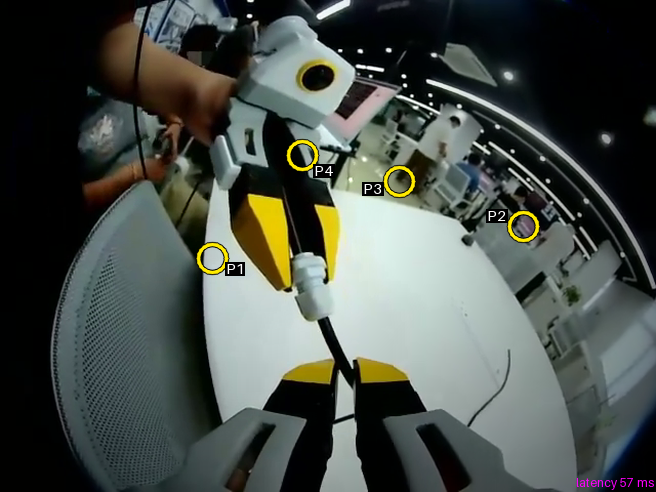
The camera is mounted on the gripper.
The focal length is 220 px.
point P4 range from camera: 144 millimeters
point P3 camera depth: 3738 millimeters
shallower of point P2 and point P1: Point P1
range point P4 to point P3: 3988 millimeters
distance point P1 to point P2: 3668 millimeters
